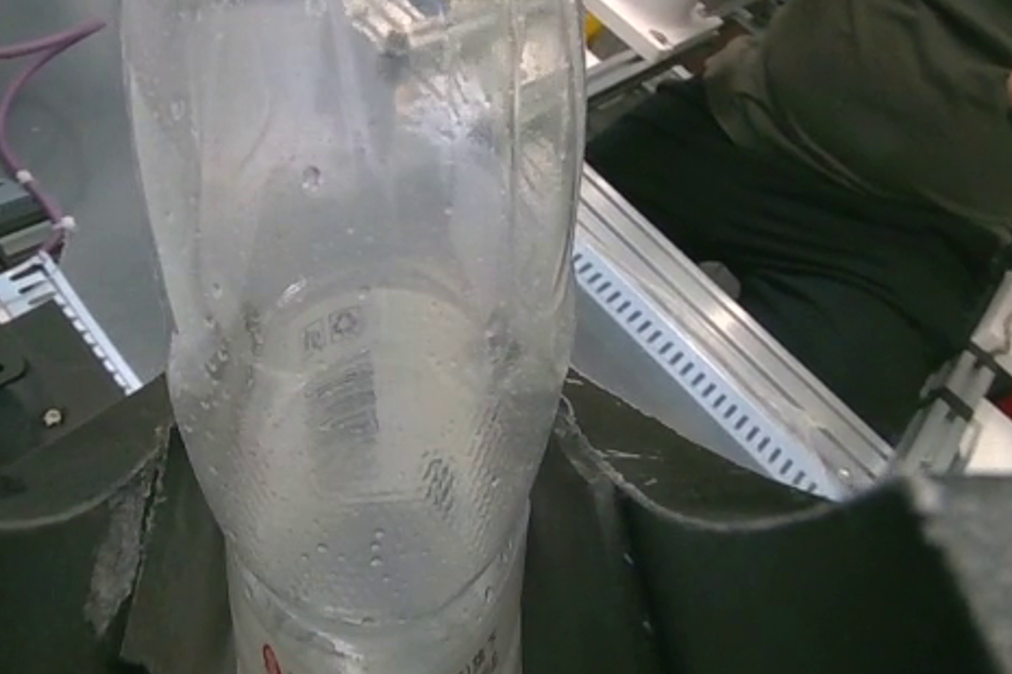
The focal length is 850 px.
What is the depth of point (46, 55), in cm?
64.9
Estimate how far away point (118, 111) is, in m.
0.636
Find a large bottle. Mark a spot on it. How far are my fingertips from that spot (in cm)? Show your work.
Where the fingertips would meet: pixel (375, 331), depth ≈ 14.9 cm
Large bottle: pixel (351, 18), depth ≈ 8.1 cm
Ahead = object depth − fingertip depth = 8.1 − 14.9 = -6.8 cm
Right of the fingertips ≈ -0.1 cm
Down from the fingertips ≈ -3.8 cm
Total distance = √(ahead² + right² + down²) = √((-6.8)² + (-0.1)² + (-3.8)²) = 7.8 cm
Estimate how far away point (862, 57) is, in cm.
82.9
